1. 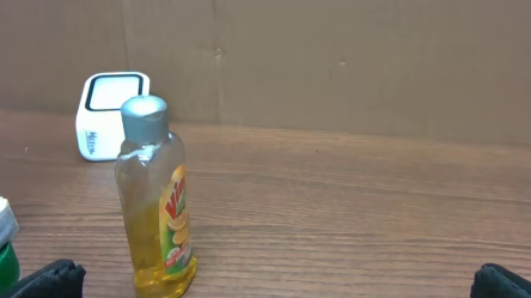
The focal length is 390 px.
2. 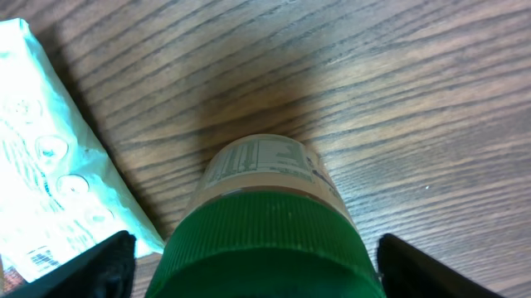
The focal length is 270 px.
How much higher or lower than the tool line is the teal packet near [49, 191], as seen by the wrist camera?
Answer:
up 0.005 meters
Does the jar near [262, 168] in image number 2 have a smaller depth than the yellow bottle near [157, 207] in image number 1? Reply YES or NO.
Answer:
YES
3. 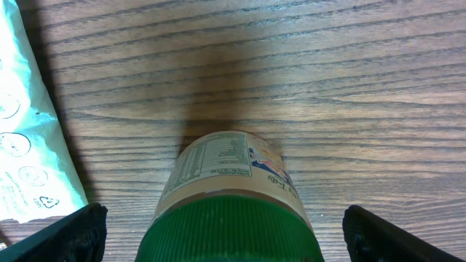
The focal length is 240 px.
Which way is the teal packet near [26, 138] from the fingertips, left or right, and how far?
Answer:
left 0.095 meters
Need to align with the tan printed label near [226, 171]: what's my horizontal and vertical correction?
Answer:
left 0.001 meters, up 0.021 meters
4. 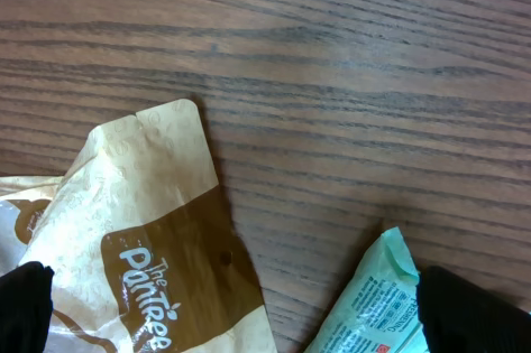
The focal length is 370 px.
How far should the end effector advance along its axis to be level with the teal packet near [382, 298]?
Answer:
about 0.043 meters
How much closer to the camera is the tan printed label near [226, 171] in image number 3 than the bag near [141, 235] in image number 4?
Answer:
0.067 meters
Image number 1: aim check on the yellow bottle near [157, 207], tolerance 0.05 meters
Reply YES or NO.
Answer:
NO
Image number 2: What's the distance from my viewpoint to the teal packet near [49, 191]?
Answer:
about 0.118 meters
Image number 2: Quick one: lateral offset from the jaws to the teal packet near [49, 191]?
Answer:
left 0.094 meters
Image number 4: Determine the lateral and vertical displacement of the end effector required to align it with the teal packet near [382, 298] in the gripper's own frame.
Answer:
right 0.059 meters, down 0.051 meters
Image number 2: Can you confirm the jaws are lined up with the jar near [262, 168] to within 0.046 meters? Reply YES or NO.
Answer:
YES
